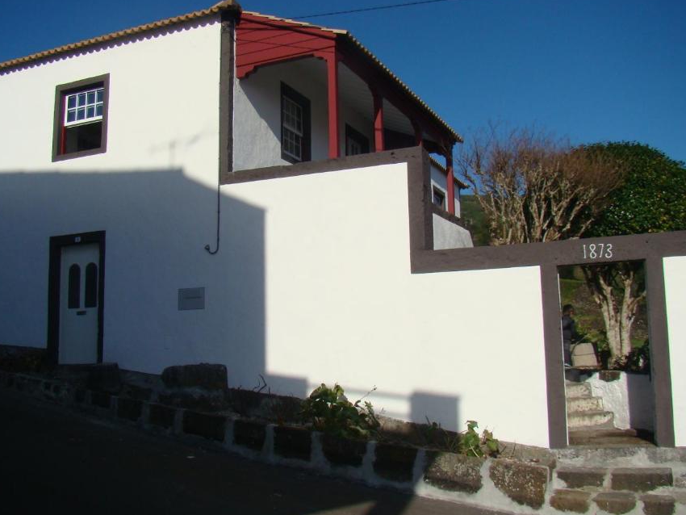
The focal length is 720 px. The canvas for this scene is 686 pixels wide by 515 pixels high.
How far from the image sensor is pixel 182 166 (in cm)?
1110

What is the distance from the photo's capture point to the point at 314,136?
45.3 feet

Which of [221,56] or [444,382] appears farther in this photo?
[221,56]

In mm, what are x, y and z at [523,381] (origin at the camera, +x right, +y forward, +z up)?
(1990, 8032, -1367)

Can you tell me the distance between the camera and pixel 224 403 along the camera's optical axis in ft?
31.3

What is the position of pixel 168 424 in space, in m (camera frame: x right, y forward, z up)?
(-2.11, 8.67, -2.02)

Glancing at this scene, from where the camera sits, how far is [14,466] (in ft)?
22.2

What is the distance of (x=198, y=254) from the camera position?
10.7 metres

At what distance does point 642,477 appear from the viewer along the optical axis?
23.5ft

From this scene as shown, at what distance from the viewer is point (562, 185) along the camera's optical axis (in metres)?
13.8

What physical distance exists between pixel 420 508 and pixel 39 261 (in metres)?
8.33

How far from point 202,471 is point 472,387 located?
3.14 meters

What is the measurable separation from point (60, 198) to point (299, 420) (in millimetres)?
6261

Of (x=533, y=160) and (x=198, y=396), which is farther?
(x=533, y=160)

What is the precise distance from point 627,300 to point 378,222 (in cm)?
499

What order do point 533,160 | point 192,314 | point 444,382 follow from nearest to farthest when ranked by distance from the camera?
point 444,382
point 192,314
point 533,160

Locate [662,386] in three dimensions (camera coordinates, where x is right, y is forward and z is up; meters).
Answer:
(3.33, 7.63, -1.34)

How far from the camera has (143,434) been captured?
8655mm

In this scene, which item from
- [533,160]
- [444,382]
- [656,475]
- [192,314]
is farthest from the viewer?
[533,160]

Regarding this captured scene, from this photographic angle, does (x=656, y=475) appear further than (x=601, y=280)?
No

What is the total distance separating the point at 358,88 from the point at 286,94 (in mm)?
1349

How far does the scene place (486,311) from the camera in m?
8.34

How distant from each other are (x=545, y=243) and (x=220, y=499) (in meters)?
4.38
